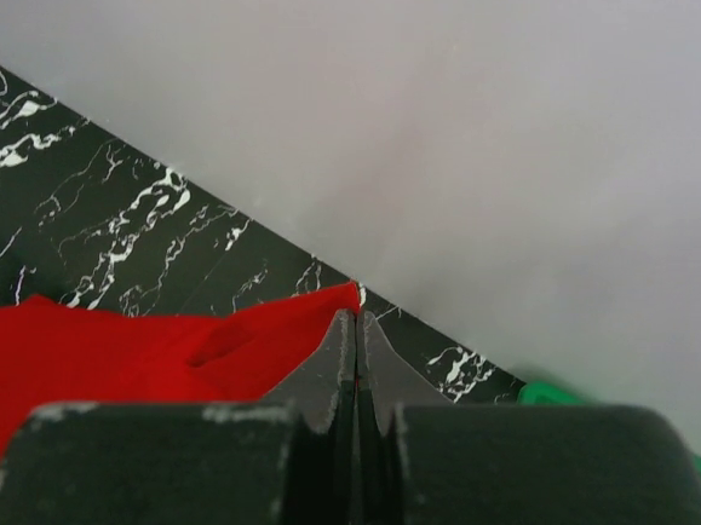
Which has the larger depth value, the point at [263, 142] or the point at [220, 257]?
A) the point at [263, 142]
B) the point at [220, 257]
B
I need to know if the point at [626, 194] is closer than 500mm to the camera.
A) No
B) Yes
B
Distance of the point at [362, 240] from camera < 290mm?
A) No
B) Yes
A
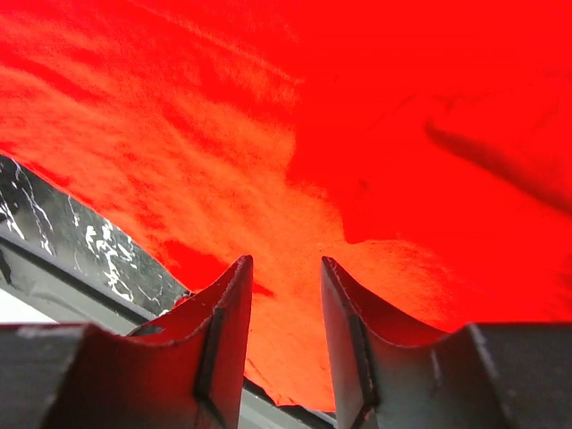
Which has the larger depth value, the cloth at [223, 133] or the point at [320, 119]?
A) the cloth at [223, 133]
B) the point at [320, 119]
A
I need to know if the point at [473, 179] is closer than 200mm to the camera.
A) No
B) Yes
B
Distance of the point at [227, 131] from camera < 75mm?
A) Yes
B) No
B
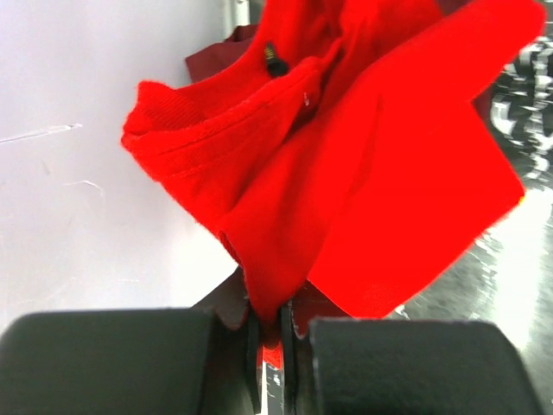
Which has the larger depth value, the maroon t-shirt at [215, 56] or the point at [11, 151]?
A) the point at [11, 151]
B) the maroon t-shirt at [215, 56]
B
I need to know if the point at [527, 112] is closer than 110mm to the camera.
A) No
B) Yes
A
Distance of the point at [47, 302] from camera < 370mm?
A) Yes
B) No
A
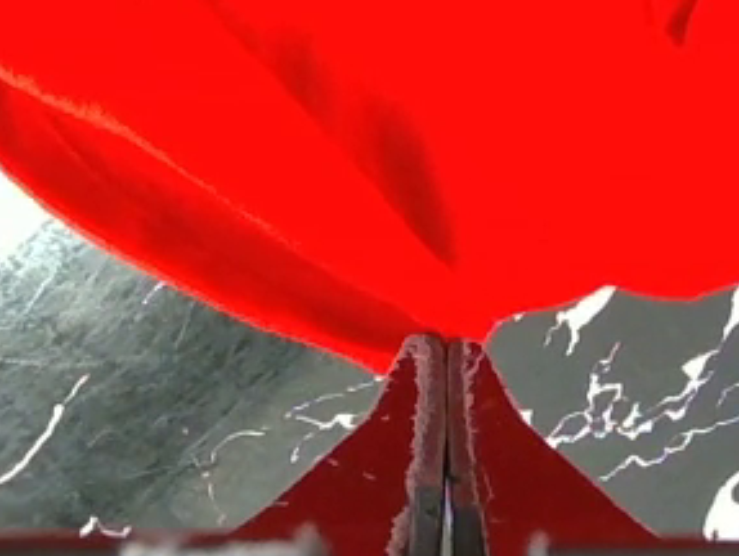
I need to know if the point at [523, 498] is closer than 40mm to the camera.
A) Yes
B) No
B
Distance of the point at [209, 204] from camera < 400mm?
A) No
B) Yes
B
